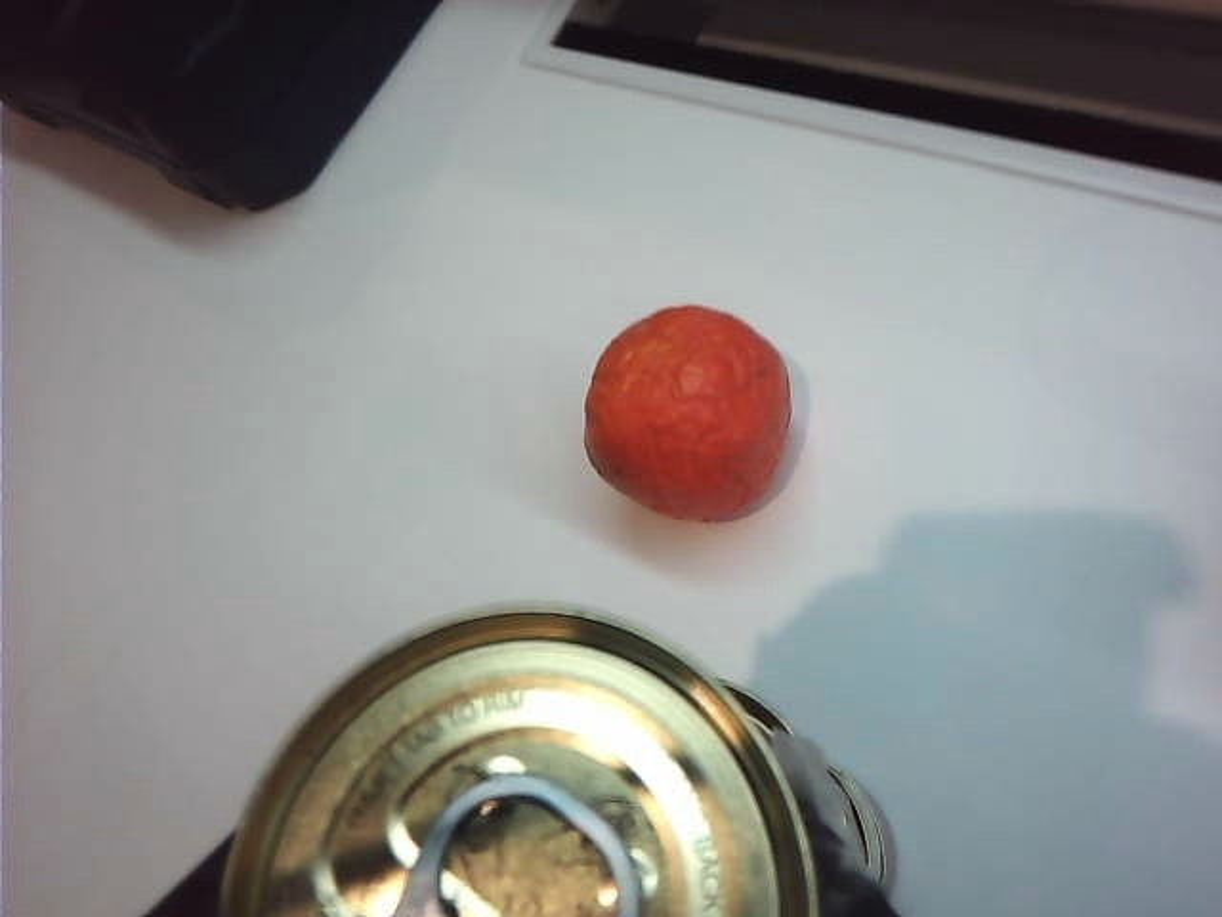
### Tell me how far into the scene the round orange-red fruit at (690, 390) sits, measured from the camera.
27.4 cm.

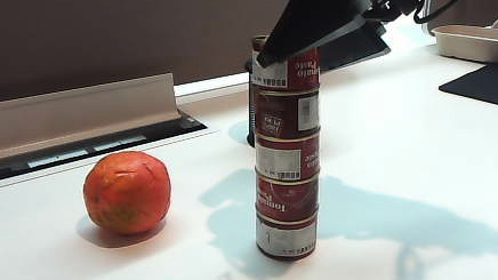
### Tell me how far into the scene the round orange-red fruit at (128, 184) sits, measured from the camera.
42.8 cm.

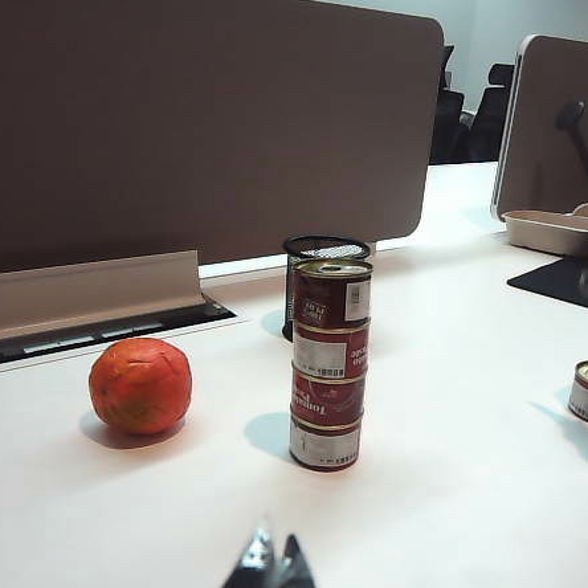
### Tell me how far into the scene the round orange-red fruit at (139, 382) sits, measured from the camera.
42.1 cm.

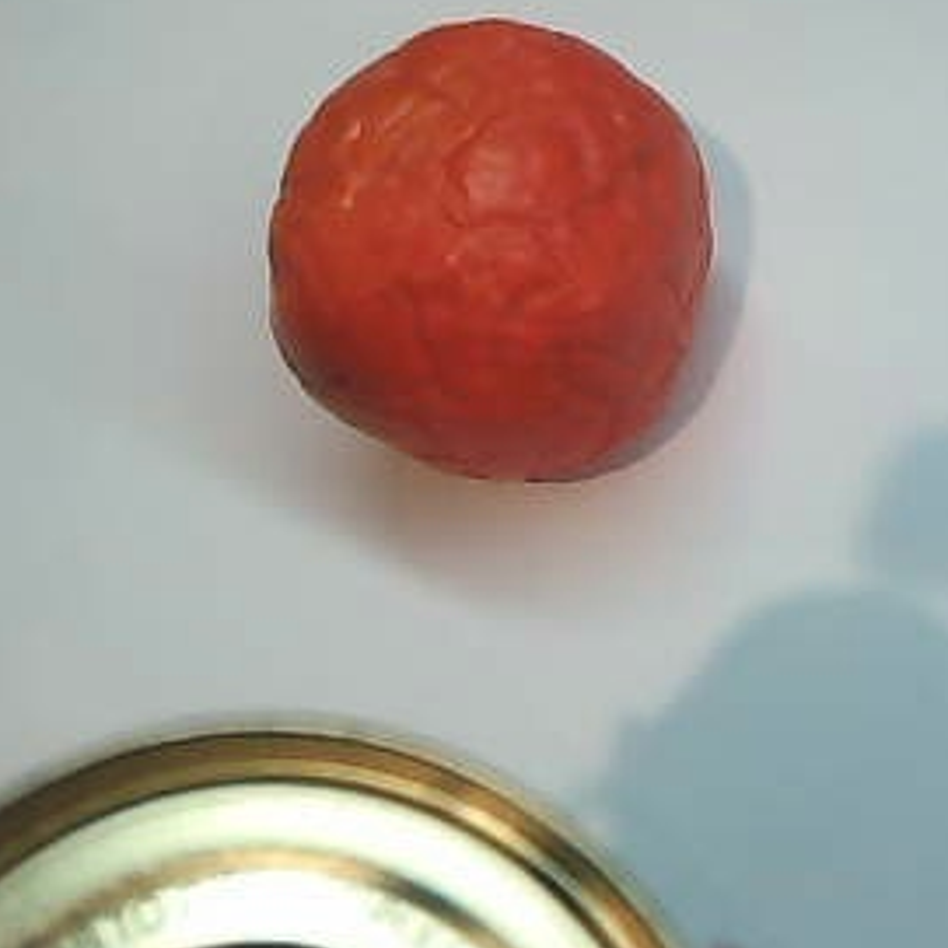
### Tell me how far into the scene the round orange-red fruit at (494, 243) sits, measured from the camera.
23.0 cm.

